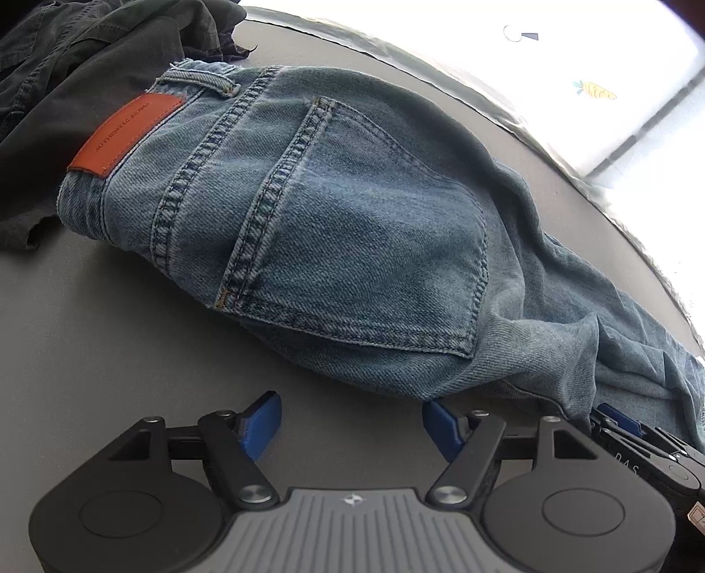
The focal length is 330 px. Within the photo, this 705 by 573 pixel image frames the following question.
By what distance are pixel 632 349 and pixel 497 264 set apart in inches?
7.63

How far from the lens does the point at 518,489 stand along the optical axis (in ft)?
0.187

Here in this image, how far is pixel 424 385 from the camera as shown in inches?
5.67

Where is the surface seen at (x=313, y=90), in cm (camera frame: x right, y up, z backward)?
(-2.2, 13.2, -15.3)

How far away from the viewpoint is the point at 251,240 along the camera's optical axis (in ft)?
0.390

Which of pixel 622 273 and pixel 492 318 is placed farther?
pixel 622 273

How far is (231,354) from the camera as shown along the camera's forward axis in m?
0.163

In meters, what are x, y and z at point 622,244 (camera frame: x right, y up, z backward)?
(0.467, 0.132, -0.412)

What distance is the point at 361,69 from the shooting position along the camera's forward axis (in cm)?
32.8

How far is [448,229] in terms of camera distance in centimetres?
15.8

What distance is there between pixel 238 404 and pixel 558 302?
0.260 m

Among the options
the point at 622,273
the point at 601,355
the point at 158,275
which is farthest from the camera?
the point at 622,273

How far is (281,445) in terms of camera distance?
0.155 m

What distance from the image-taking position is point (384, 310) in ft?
0.477

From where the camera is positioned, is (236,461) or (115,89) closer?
(236,461)

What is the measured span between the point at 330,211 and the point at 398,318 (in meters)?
0.056

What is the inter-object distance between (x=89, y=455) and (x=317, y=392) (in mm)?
131
